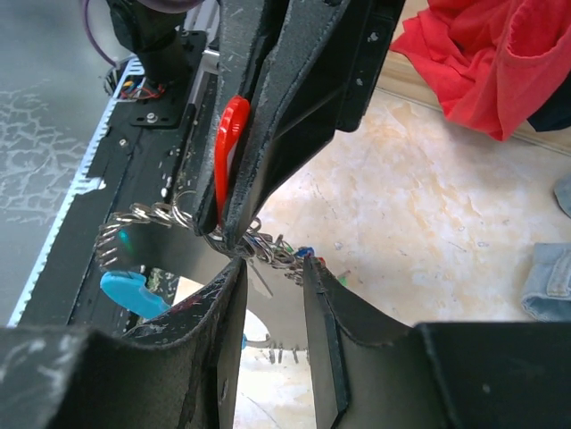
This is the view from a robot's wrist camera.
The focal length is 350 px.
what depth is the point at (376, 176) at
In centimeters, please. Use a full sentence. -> The point at (376, 176) has a depth from the camera of 40.4 centimeters.
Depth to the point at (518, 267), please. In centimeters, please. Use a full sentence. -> In this image, the depth of the point at (518, 267) is roughly 33.9 centimeters.
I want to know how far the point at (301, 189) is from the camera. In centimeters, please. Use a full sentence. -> The estimated depth of the point at (301, 189) from the camera is 40.5 centimeters.
